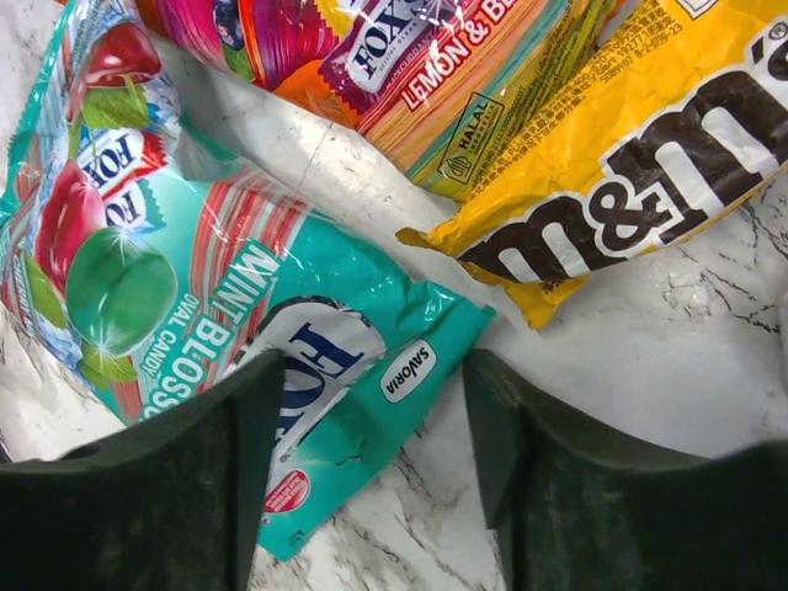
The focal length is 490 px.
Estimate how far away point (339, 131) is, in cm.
15.5
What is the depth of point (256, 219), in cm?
12.5
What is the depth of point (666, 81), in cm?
9.6
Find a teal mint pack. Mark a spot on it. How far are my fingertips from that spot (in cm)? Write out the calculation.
Where the fingertips would meet: at (374, 357), depth ≈ 14.9 cm
Teal mint pack: at (160, 261), depth ≈ 13.1 cm
Ahead = object depth − fingertip depth = 13.1 − 14.9 = -1.8 cm
Right of the fingertips ≈ -5.7 cm
Down from the fingertips ≈ -2.8 cm
Straight-line distance = √(ahead² + right² + down²) = √((-1.8)² + (-5.7)² + (-2.8)²) = 6.6 cm
